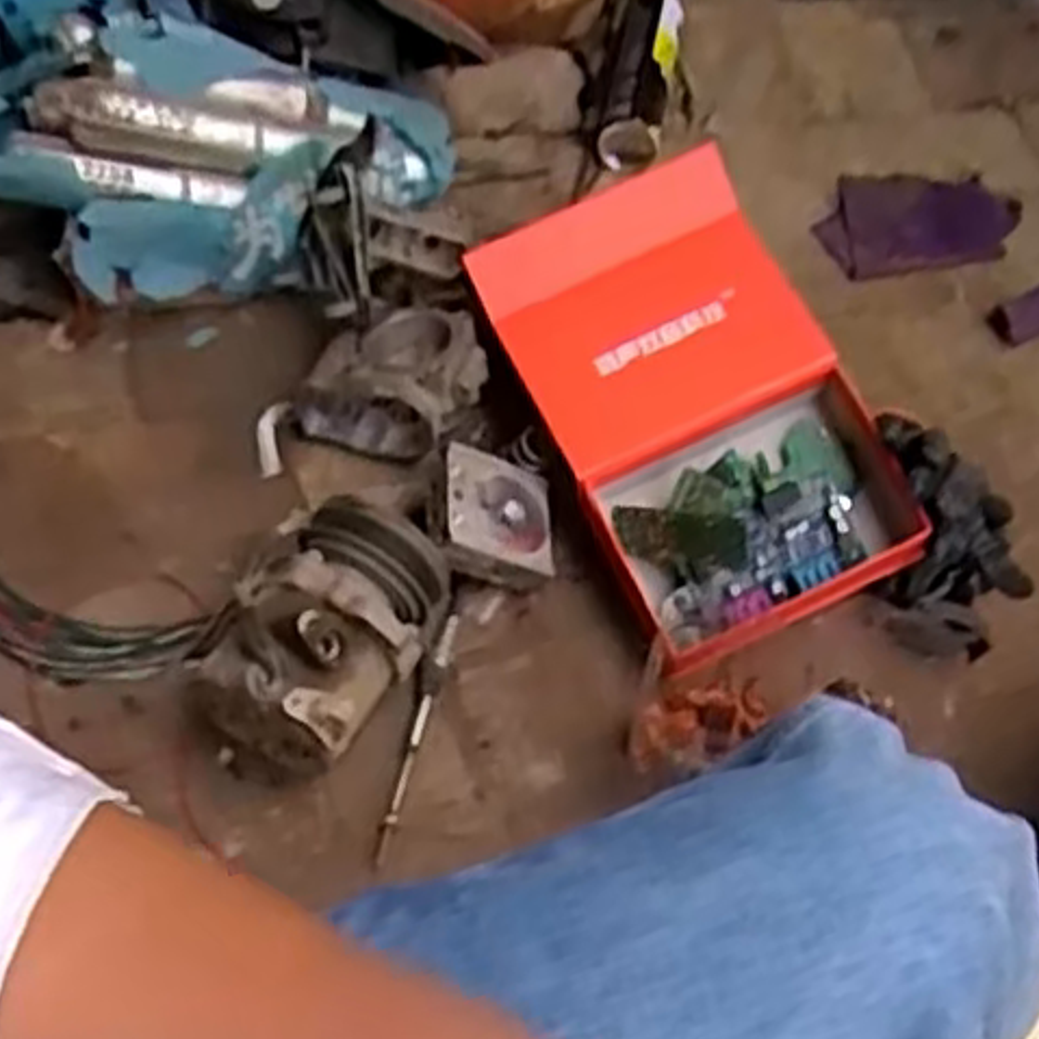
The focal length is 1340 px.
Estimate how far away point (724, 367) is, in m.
0.935
